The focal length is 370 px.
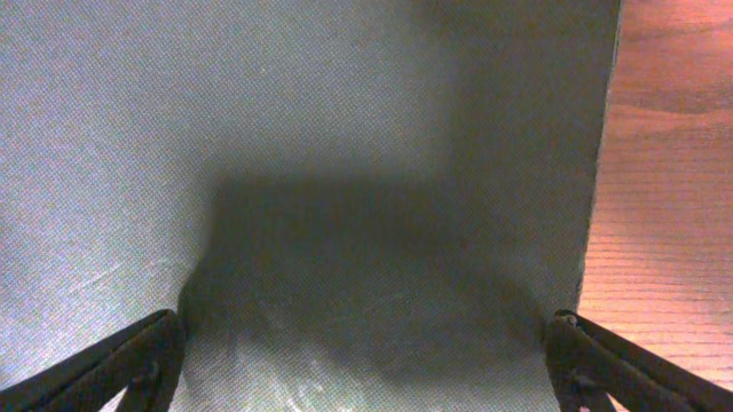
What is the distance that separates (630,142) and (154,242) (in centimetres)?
20.4

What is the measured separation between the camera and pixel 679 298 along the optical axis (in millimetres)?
176

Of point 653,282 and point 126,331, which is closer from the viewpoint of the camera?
point 126,331

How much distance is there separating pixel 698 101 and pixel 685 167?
0.03 meters

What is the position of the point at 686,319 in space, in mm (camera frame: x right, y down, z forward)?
(155, 55, 176)

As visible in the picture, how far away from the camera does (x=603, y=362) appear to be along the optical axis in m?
0.07

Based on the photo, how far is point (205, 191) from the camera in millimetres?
95

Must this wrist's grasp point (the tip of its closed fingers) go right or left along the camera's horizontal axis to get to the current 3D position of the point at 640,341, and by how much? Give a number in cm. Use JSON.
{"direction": "right", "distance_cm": 13.4}

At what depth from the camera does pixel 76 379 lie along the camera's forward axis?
62mm

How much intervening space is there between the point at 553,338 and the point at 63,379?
102mm

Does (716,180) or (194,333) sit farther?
(716,180)

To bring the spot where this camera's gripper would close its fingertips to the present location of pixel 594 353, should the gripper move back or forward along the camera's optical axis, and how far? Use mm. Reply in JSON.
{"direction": "back", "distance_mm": 19}

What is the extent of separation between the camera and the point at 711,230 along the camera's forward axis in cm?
17.6

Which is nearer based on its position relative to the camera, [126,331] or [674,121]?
[126,331]

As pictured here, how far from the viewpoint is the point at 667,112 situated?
0.581 ft

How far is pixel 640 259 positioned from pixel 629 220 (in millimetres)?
19

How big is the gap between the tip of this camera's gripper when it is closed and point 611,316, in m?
0.15

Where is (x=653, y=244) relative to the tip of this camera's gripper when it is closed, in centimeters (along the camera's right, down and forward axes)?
(14.0, -1.6, 8.2)

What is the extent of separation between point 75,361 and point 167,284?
0.03 meters

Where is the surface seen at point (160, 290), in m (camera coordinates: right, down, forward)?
(-0.052, 0.022, 0.095)

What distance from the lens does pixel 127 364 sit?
7.4 centimetres

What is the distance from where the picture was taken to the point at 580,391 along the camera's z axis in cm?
8.3

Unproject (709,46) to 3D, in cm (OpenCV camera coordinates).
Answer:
(16.6, -7.6, 17.7)

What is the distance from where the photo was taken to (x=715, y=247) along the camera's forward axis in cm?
17.6
